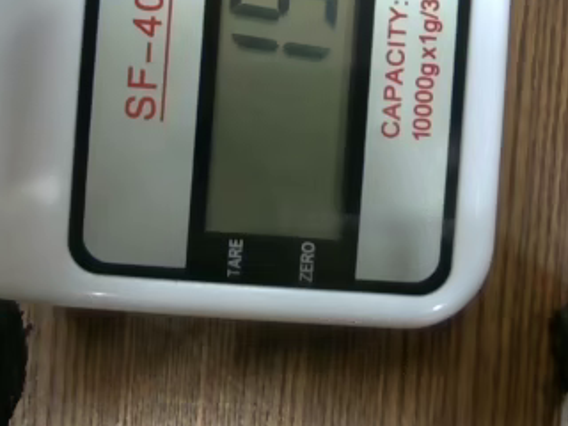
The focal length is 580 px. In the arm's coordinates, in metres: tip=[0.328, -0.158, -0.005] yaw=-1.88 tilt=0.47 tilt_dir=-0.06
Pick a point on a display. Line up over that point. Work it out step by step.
Display: at (279, 128)
Where the gripper would land: (306, 317)
Gap right in the picture ≈ -0.001 m
Gap up in the picture ≈ 0.033 m
Picture right, in the arm's axes = (cos(yaw), sin(yaw)) = (cos(-1.88), sin(-1.88)) = (-0.304, -0.953)
Picture up, in the arm's axes = (-sin(yaw), cos(yaw)) = (0.953, -0.304)
Move = gap right · picture right + gap up · picture up = -0.001 · (-0.304, -0.953) + 0.033 · (0.953, -0.304) = (0.032, -0.009) m
Goal = tip + move = (0.328, -0.158) + (0.032, -0.009) = (0.360, -0.167) m
Length of the move = √(0.032² + (-0.009)²) = 0.033 m
Lined up to begin with (within 0.02 m)? 0.033 ≥ 0.02, so no
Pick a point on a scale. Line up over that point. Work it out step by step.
Scale: at (173, 123)
Where the gripper would land: (306, 317)
Gap right in the picture ≈ -0.016 m
Gap up in the picture ≈ 0.034 m
Picture right, in the arm's axes = (cos(yaw), sin(yaw)) = (cos(-1.88), sin(-1.88)) = (-0.304, -0.953)
Picture up, in the arm's axes = (-sin(yaw), cos(yaw)) = (0.953, -0.304)
Move = gap right · picture right + gap up · picture up = -0.016 · (-0.304, -0.953) + 0.034 · (0.953, -0.304) = (0.037, 0.005) m
Goal = tip + move = (0.328, -0.158) + (0.037, 0.005) = (0.365, -0.153) m
Length of the move = √(0.037² + 0.005²) = 0.037 m
Lined up to begin with (within 0.02 m)? 0.037 ≥ 0.02, so no
